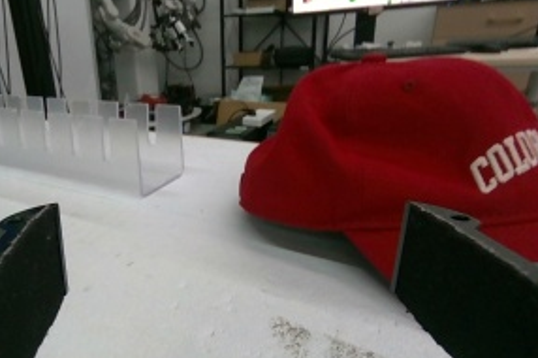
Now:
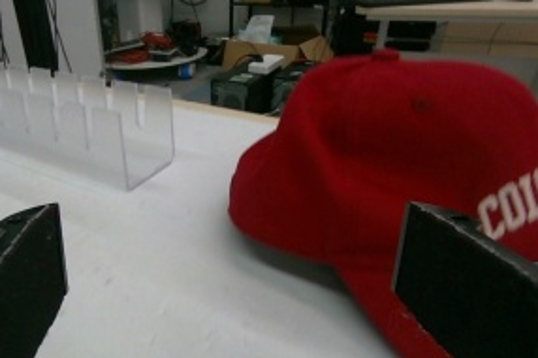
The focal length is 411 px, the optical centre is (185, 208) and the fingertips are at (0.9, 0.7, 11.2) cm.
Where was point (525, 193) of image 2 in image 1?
[511, 151]
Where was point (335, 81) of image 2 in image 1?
[331, 80]
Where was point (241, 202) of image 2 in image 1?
[252, 187]
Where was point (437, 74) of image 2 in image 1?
[421, 65]
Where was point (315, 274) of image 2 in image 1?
[326, 252]
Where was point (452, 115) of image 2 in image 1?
[438, 92]
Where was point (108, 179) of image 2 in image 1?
[123, 189]
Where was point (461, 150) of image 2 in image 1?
[450, 120]
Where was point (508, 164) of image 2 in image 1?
[493, 129]
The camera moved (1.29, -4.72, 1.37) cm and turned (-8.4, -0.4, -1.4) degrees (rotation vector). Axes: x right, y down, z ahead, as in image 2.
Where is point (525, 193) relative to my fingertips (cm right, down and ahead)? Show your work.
Match in image 1: (511, 151)
Lens distortion: small
Without the rotation = (511, 151) rotated by (8.4, 0.4, 1.4) degrees = (528, 96)
Parallax in y = 96 - 193 = -97 px
Pixels from centre = 96 - 208 = -112 px
Depth = (focal length × move down - pixels from centre × move ahead) / parallax = (411 × (-4.72) - (-112) × 1.37) / (-97) = (-1939.92 - (-153.44)) / (-97) = -1786.48 / (-97) = 18.4 cm
Right of the camera ≈ 15.4 cm
Down from the camera ≈ -0.7 cm
From the fingertips = (right, down, depth) - fingertips = (15.4, -0.7, 18.4) - (0.9, 0.7, 11.2) = (14.5, -1.4, 7.2) cm
Between the fingers? no
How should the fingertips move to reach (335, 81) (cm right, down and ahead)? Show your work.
Match in image 1: (331, 80)
Lens distortion: small
Without the rotation = (331, 80) rotated by (8.4, 0.4, 1.4) degrees = (347, 14)
Parallax in y = 14 - 81 = -67 px
Pixels from centre = 14 - 208 = -194 px
Depth = (focal length × move down - pixels from centre × move ahead) / parallax = (411 × (-4.72) - (-194) × 1.37) / (-67) = (-1939.92 - (-265.78)) / (-67) = -1674.14 / (-67) = 25.0 cm
Right of the camera = (x - centre x) × depth / focal length = (335 - 185) × 25.0 / 411 = 9.1 cm
Down from the camera = (y - centre y) × depth / focal length = (81 - 208) × 25.0 / 411 = -7.7 cm
From the fingertips = (right, down, depth) - fingertips = (9.1, -7.7, 25.0) - (0.9, 0.7, 11.2) = (8.2, -8.4, 13.8) cm
Between the fingers? no
